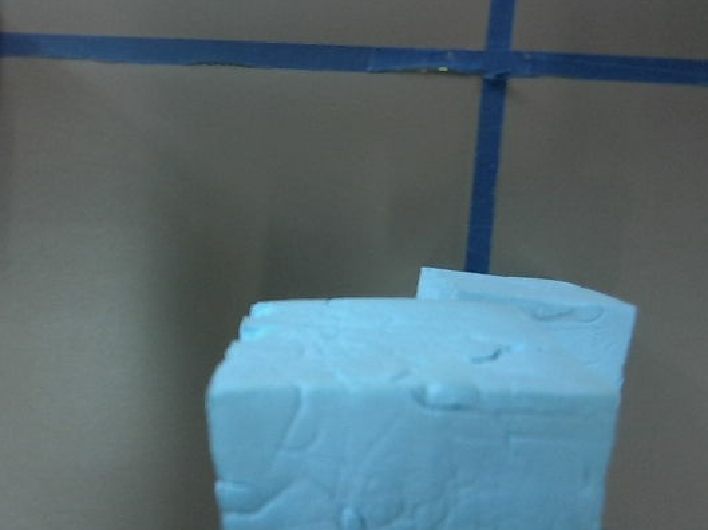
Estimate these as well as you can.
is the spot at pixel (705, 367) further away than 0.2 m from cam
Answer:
yep
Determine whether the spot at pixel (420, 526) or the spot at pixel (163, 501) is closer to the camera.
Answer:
the spot at pixel (420, 526)
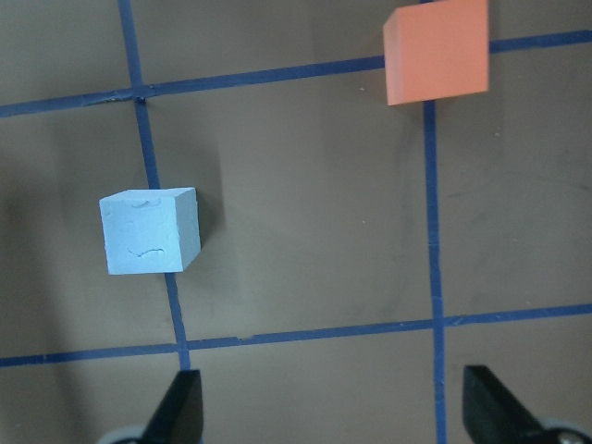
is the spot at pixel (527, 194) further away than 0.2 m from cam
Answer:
yep
